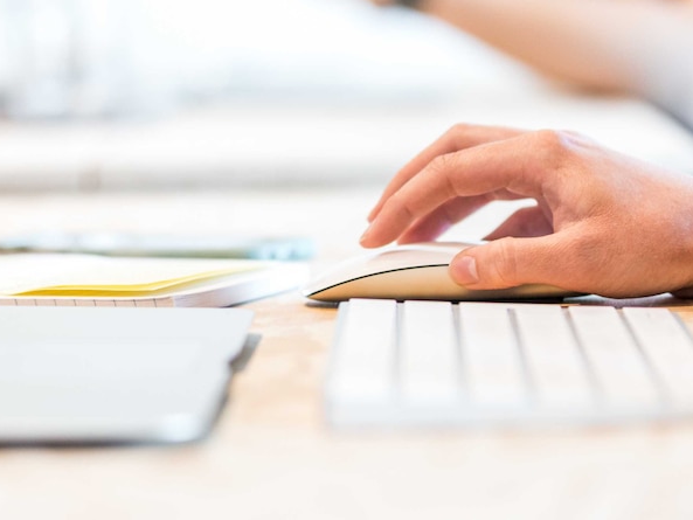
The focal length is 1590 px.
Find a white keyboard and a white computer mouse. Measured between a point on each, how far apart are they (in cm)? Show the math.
White keyboard: pixel (517, 366), depth ~ 51.3 cm
White computer mouse: pixel (411, 277), depth ~ 61.9 cm
Gap in the image plane ~ 3.6 cm
Depth gap = 61.9 - 51.3 = 10.6 cm
Straight-line distance = sqrt(gap in the image plane**2 + depth gap**2) = sqrt(3.6**2 + 10.6**2) = 11.2 cm
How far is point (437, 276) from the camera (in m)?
0.620
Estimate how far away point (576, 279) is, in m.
0.611
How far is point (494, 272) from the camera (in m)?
0.609
